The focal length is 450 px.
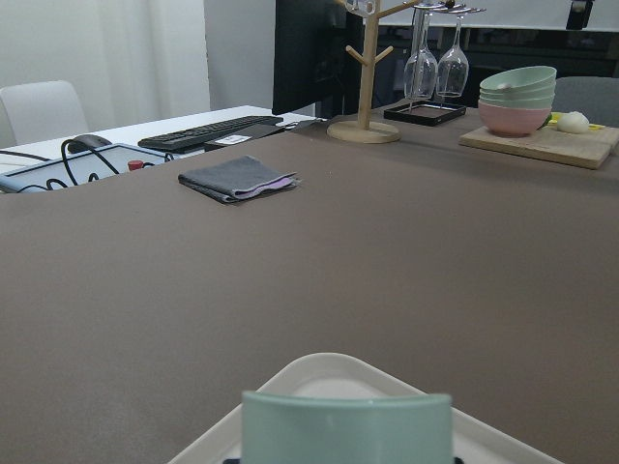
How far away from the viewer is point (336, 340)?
32.9 cm

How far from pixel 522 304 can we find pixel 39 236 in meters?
0.474

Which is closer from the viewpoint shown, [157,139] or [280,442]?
[280,442]

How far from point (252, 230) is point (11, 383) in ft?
0.873

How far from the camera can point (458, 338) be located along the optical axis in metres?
0.335

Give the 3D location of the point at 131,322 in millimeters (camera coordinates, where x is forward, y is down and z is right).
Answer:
(341, 67, -136)

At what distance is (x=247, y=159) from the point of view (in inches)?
27.43

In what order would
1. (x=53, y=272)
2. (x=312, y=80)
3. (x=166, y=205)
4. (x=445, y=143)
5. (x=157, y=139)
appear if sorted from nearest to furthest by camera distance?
(x=53, y=272), (x=166, y=205), (x=445, y=143), (x=312, y=80), (x=157, y=139)

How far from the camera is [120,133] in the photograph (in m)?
1.289

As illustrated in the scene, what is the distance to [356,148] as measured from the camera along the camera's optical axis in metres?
0.826

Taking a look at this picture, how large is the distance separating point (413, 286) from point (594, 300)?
153 mm

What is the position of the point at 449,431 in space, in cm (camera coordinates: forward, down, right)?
(13.6, 6.0, 4.2)

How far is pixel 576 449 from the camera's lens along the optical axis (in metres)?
0.249

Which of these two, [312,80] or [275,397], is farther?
[312,80]

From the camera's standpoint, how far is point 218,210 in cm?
54.7

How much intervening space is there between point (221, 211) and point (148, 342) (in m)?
0.247

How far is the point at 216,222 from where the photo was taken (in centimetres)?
51.1

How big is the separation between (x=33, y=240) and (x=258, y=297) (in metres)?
0.261

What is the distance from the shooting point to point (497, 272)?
0.426 meters

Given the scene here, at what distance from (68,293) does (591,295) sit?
1.474ft

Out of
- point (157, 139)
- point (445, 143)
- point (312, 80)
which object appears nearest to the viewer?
point (445, 143)

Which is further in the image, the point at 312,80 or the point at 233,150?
the point at 312,80

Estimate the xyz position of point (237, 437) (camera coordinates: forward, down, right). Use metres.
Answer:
(0.245, 0.110, -0.040)
